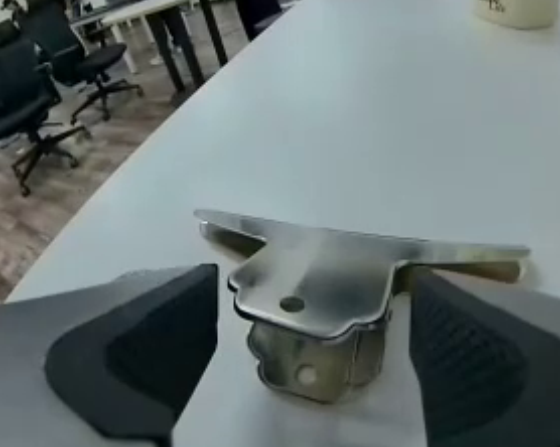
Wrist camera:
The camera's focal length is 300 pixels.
Is the surface at <154, 103> set back farther from the camera than the surface at <550, 214>? Return a boolean.

True

Between the surface at <99, 89> and the surface at <321, 224>, which is further from where the shot was taken?

The surface at <99, 89>.

hey which is further back, the surface at <77, 131> or the surface at <174, 23>

The surface at <77, 131>.

How far back from the lens is the surface at <172, 192>?

Roughly 0.22 metres.

If I drew a straight line from the surface at <174, 23> to the surface at <77, 131>, how long would it be?

Roughly 1.12 metres.

How far is the surface at <154, 103> to the surface at <172, 192>?

Roughly 2.44 metres.

